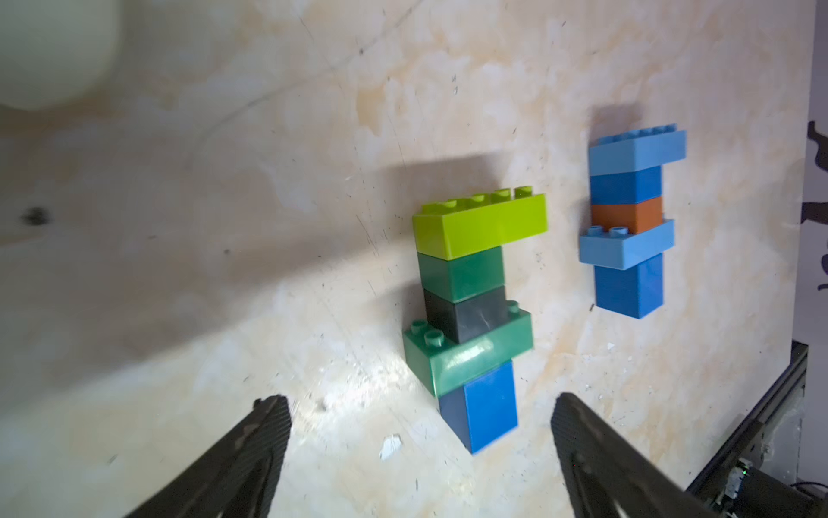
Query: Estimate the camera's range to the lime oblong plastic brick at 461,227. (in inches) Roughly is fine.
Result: 5 inches.
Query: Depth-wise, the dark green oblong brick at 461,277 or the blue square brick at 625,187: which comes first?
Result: The dark green oblong brick.
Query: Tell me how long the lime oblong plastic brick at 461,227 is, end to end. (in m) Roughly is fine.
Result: 0.07 meters.
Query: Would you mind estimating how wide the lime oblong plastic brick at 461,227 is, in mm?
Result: 26 millimeters.
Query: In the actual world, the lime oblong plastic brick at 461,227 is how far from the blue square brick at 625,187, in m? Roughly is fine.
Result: 0.14 meters.
